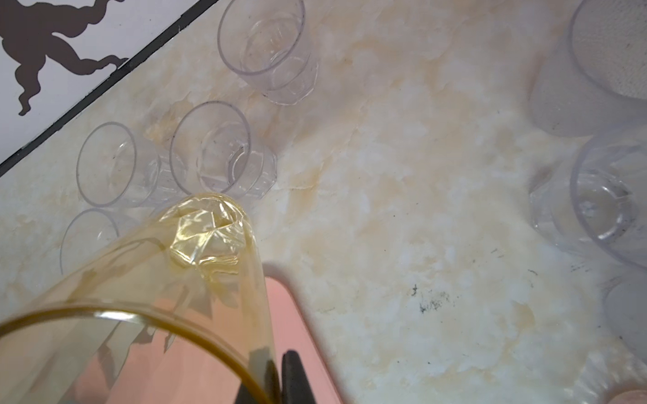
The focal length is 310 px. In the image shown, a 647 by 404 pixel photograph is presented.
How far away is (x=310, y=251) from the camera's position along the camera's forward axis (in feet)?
1.035

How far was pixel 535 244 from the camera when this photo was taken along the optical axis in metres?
0.279

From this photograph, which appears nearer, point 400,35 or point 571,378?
point 571,378

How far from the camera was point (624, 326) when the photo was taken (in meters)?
0.262

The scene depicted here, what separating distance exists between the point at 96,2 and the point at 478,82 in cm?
45.7

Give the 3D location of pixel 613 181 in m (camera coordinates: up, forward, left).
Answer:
(0.016, 0.272, -0.216)

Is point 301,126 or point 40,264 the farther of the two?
point 40,264

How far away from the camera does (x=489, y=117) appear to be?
0.296 metres

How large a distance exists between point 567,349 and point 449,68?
23.5cm

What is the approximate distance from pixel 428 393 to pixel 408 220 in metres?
0.138

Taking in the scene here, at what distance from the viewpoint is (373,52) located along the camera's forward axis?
0.326 metres

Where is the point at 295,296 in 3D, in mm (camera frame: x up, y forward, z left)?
(-89, 313, 31)

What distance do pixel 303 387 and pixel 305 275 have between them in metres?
0.236

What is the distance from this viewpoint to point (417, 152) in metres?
0.306

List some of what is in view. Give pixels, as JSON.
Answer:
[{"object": "amber glass", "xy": [180, 312]}]

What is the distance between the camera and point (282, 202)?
32.8cm

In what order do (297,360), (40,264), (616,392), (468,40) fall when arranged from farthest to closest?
(40,264), (468,40), (616,392), (297,360)

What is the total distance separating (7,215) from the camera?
427mm
